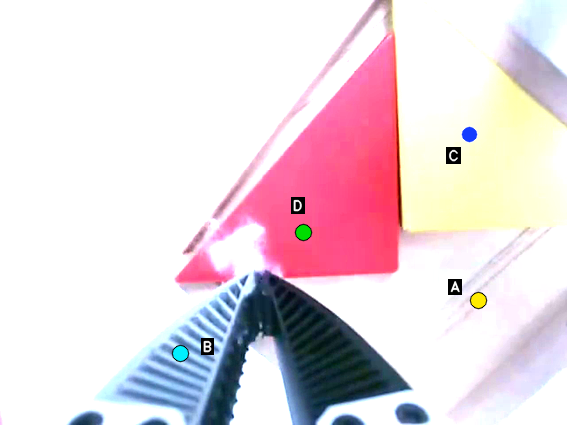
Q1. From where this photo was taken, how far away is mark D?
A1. From the lens, mark D is about 12.7 cm away.

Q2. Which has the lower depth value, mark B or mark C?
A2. Comparing mark B and mark C, the smaller distance from the camera belongs to mark B.

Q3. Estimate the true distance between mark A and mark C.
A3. The distance from mark A to mark C is 5.3 cm.

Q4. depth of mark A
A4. In camera coordinates, mark A has a depth of 12.9 cm.

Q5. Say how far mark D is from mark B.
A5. The distance from mark D to mark B is 5.3 cm.

